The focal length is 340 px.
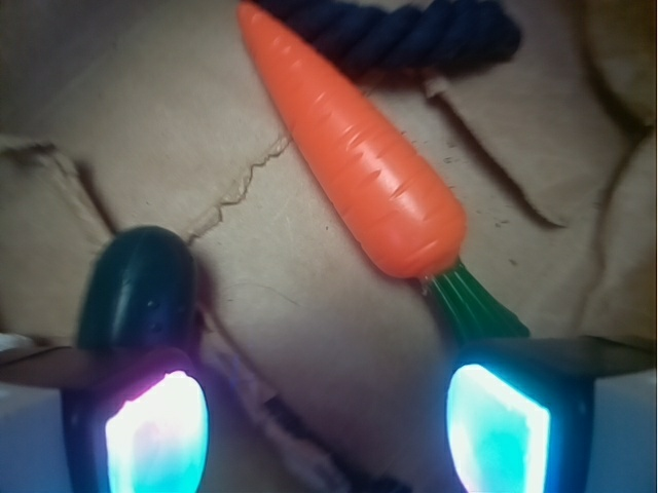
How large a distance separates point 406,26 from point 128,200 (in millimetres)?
94

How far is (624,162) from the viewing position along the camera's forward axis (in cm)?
10.4

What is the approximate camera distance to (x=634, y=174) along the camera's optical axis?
0.10 metres

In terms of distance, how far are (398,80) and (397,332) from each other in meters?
0.08

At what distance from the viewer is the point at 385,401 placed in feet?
0.31

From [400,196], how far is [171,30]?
8.7 cm

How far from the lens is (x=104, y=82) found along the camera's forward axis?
0.10 meters

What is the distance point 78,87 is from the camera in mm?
97

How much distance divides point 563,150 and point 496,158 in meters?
0.02

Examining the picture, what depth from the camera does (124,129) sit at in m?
0.10

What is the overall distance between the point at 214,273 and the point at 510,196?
9.4 centimetres

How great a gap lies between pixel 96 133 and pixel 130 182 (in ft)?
0.06

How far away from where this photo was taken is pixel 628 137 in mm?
104

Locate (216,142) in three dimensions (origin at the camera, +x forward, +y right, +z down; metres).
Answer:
(0.101, -0.029, -0.033)

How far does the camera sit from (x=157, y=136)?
3.91 inches

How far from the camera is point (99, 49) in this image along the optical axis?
97 millimetres

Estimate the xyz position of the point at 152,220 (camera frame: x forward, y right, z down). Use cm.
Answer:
(9.8, -4.7, -0.9)

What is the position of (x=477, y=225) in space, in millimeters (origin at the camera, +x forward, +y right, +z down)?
(103, 51, -8)
